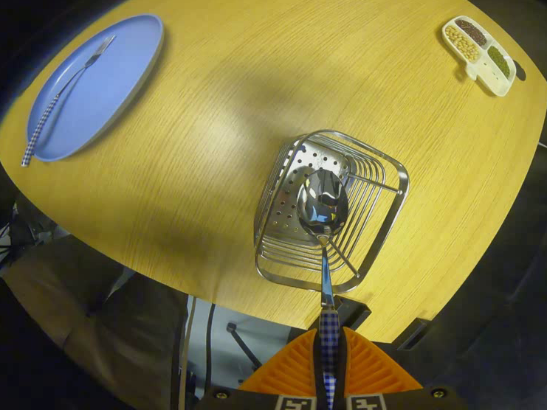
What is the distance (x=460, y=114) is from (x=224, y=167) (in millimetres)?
294

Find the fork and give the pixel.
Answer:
(41,124)

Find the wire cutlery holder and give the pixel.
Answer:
[370,248]

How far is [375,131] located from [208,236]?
214 mm

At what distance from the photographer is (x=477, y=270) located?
305 mm

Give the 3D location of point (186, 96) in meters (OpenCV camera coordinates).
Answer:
(-0.093, -0.123, 0.207)

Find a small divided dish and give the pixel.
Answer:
(479,54)

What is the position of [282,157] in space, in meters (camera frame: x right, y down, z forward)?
(0.007, -0.051, 0.224)

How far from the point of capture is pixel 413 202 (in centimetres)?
25.4

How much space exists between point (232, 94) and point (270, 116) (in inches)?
1.85

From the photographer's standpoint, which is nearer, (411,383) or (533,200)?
(411,383)

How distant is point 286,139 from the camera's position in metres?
0.227

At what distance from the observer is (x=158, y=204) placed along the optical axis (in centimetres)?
23.3

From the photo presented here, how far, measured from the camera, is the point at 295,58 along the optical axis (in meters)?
0.204

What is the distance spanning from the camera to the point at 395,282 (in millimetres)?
285

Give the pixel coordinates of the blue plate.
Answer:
(105, 102)

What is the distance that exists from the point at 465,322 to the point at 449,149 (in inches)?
16.22

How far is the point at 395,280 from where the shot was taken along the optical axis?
284 millimetres

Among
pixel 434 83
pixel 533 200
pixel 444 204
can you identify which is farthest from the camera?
pixel 533 200

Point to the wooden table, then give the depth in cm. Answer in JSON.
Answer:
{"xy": [208, 109], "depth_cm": 21.3}

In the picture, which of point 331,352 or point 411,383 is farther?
point 331,352

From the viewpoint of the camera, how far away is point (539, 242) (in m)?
0.278

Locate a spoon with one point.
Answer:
(324, 212)
